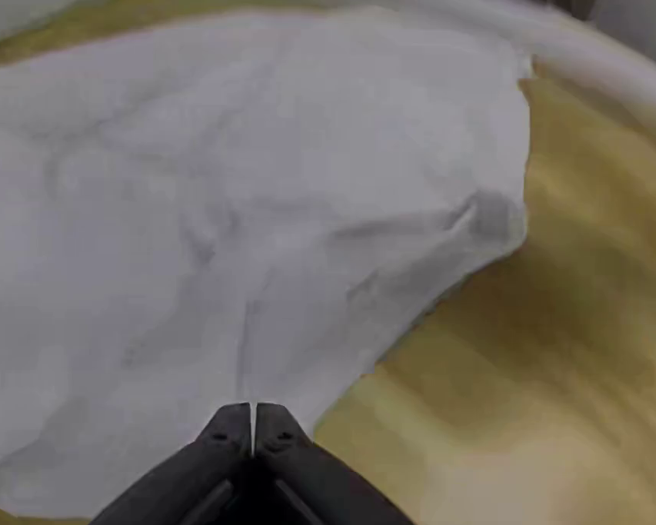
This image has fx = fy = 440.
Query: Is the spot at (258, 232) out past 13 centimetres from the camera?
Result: Yes.
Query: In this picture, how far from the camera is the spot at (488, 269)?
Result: ~24.4 centimetres.
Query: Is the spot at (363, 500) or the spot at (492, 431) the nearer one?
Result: The spot at (363, 500).
